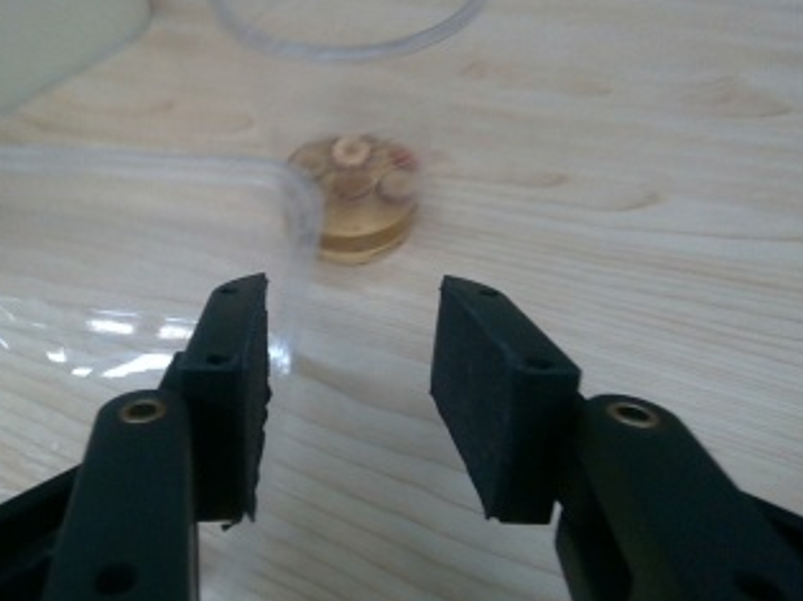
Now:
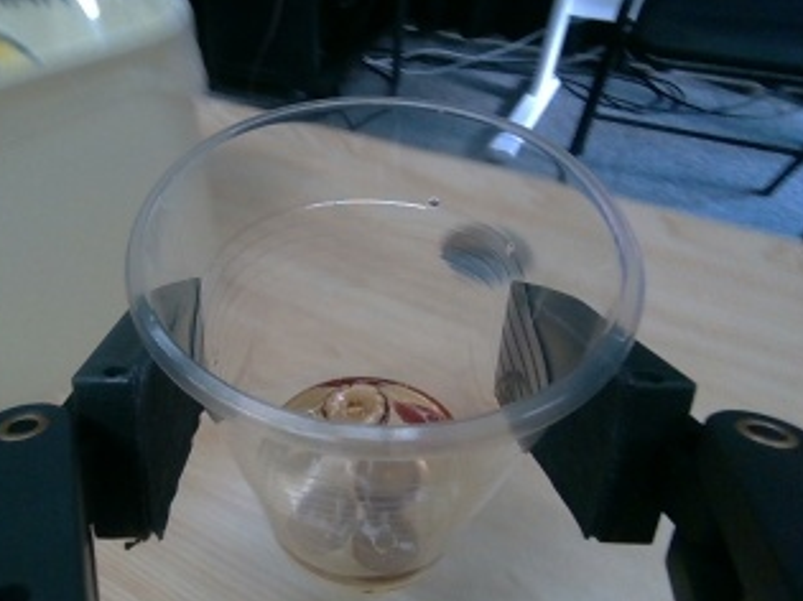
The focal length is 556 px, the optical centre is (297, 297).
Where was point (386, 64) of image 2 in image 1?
out of view
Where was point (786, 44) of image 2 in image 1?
out of view
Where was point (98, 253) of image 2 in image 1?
out of view
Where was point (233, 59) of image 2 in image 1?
out of view
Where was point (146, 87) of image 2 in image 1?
out of view
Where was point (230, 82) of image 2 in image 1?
out of view
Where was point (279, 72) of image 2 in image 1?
out of view
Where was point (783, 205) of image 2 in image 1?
out of view
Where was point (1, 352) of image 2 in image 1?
out of view
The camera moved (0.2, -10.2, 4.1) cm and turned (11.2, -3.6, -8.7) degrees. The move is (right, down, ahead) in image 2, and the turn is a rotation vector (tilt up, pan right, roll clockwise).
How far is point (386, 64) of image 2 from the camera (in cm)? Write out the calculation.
Same point in image 1: out of view, so can't triangulate
Estimated depth ≈ 184.3 cm
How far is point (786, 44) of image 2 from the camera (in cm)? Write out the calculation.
Same point in image 1: out of view, so can't triangulate
Estimated depth ≈ 85.9 cm
